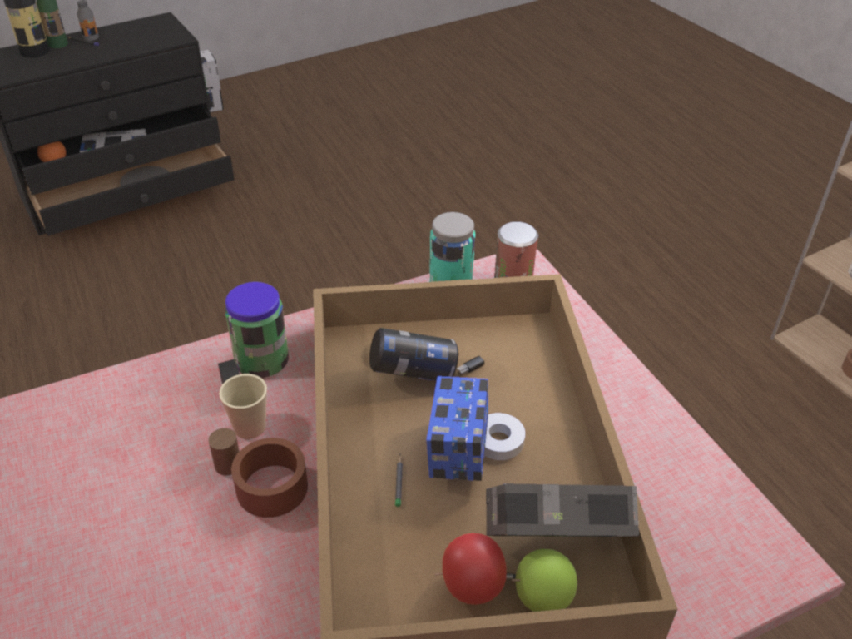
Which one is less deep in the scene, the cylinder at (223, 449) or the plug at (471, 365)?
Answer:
cylinder
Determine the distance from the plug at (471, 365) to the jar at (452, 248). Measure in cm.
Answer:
19
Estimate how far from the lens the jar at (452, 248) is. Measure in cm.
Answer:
141
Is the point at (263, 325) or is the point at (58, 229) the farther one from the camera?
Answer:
point at (58, 229)
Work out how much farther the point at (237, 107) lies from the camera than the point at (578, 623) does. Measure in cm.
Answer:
262
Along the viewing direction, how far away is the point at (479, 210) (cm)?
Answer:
309
